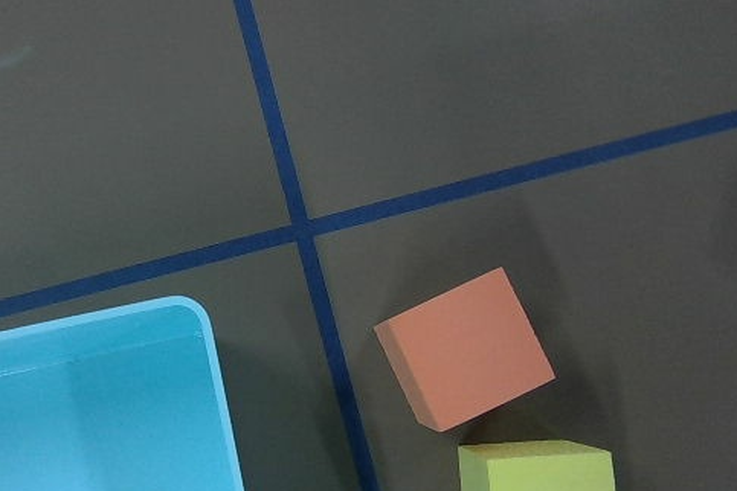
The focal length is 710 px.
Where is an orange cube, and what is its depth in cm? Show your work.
Location: (466, 353)
Edges: (437, 296), (490, 407)
Size in the image = √((490 - 437)² + (407 - 296)²) = 123 px
Real size ≈ 6.0 cm
Distance = focal length × real size / size in the image = 710 × 6.0 / 123 = 34.6 cm
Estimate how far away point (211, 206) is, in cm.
41.5
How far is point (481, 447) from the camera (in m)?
0.393
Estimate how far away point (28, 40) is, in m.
0.422
